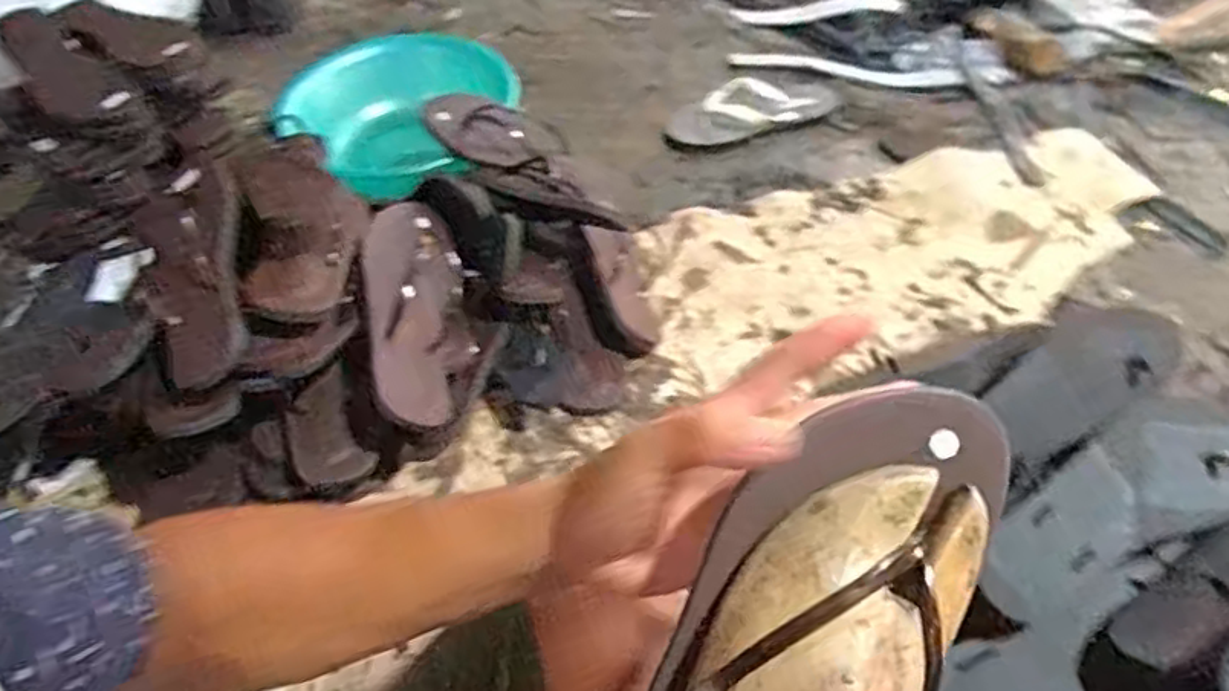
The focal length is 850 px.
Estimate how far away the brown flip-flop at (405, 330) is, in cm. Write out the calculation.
Edge pixels: (405, 203), (423, 429)
True size ≈ 21.7 cm
Size in pixels = sqrt((423 - 405)^2 + (429 - 203)^2) = 227 px
Depth = focal length * true size / size in pixels = 850 * 21.7 / 227 = 81.3 cm
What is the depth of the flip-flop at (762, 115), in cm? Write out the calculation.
Edge pixels: (664, 137), (831, 89)
True size ≈ 24.7 cm
Size in pixels = sqrt((831 - 664)^2 + (137 - 89)^2) = 174 px
Depth = focal length * true size / size in pixels = 850 * 24.7 / 174 = 120.7 cm
